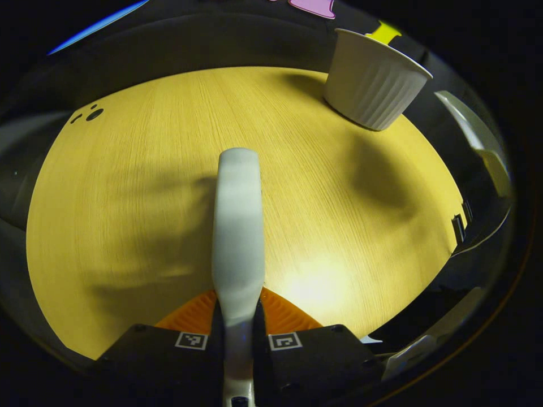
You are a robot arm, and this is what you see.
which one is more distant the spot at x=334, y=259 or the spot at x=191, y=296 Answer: The spot at x=334, y=259.
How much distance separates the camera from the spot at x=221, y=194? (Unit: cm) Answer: 11.5 cm.
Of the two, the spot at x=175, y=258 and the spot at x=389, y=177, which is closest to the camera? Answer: The spot at x=175, y=258.
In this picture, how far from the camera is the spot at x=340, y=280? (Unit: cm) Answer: 15.6 cm.
